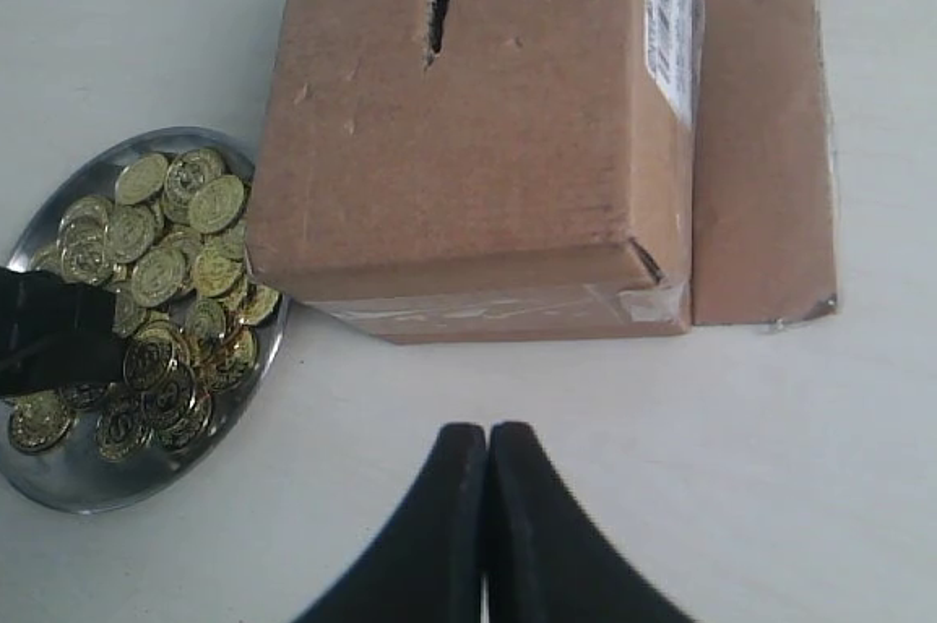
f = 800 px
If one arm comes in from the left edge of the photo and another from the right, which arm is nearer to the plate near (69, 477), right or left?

Left

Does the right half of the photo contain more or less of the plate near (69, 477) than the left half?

Less

